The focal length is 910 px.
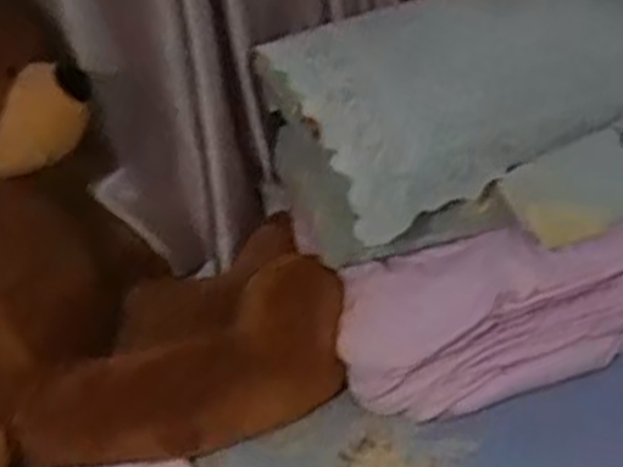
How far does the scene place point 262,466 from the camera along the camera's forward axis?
48.67 inches

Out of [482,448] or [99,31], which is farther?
[99,31]

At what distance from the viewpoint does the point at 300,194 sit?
1561 mm

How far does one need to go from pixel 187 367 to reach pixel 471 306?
1.326 feet

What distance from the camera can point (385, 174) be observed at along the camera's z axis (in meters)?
1.205

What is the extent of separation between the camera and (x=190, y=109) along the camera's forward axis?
1.515m

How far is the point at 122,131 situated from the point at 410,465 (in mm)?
720

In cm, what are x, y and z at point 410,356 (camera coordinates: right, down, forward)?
(13.8, 17.1, 127.0)

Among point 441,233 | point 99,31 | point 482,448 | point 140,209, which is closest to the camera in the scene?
point 482,448

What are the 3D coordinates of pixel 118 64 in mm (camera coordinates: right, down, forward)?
(-305, -270, 1462)

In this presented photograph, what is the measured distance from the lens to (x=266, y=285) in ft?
4.239

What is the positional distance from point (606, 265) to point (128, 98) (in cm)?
78.1

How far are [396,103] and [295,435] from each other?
480 millimetres

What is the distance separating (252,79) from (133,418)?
1.828 feet

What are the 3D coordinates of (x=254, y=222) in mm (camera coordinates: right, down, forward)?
(-100, -20, 1620)

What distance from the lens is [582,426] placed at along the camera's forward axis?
4.002 feet

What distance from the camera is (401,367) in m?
1.267

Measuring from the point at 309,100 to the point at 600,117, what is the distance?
51.6 centimetres

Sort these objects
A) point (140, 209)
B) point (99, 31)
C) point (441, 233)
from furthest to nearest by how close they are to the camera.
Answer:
point (140, 209), point (99, 31), point (441, 233)

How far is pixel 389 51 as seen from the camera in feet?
4.277

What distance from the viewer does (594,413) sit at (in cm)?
123.1
